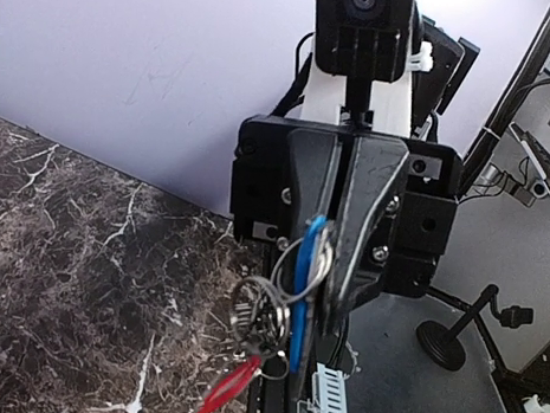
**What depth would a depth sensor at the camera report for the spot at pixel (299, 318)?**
That's 4.0 inches.

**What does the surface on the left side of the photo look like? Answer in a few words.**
Dark brown marble pattern with pale veins

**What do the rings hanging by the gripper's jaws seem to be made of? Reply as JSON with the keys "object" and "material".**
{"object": "rings", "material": "metal"}

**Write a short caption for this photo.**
Black robot gripper with a bunch of rings

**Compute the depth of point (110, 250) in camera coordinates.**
I'd say 19.4 inches.

